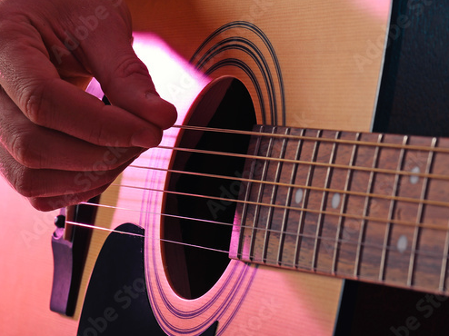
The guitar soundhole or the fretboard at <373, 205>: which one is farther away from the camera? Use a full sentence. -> Between the guitar soundhole and the fretboard at <373, 205>, the one lying at greater depth is the guitar soundhole.
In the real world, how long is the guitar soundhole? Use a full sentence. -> The actual length of the guitar soundhole is close to 10.7 cm.
